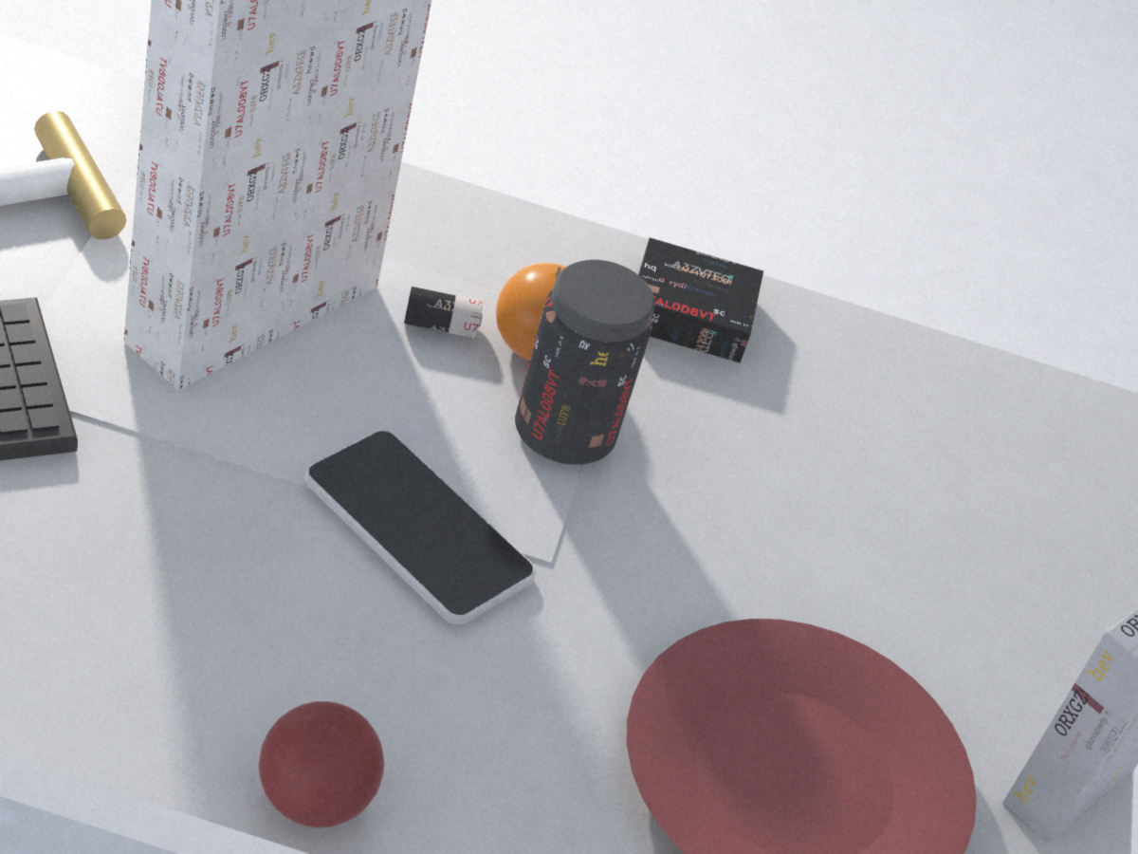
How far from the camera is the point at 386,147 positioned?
1343mm

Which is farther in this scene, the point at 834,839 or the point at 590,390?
the point at 590,390

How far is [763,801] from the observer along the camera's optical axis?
1198 millimetres

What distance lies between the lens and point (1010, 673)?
4.311ft

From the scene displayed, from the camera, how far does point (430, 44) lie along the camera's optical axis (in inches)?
108.93

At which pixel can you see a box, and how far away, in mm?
[701,299], 1465 mm

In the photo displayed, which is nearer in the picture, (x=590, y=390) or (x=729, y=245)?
(x=590, y=390)

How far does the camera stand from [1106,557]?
1.407 metres

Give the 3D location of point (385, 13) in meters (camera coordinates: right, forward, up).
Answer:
(-0.110, 1.253, 0.247)

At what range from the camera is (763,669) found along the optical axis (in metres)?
1.262

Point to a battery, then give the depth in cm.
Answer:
(444,312), 140.7 cm

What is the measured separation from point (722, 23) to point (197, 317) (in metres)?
1.781

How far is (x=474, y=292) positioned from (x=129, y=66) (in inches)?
50.61

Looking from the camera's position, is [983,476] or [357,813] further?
[983,476]

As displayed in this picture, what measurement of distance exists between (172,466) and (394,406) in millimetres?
155

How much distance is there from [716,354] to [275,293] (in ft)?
1.042

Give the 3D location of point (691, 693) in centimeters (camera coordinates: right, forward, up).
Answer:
(7.3, 123.6, -15.7)

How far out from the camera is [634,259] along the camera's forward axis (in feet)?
5.008

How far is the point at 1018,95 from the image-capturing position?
2977 mm
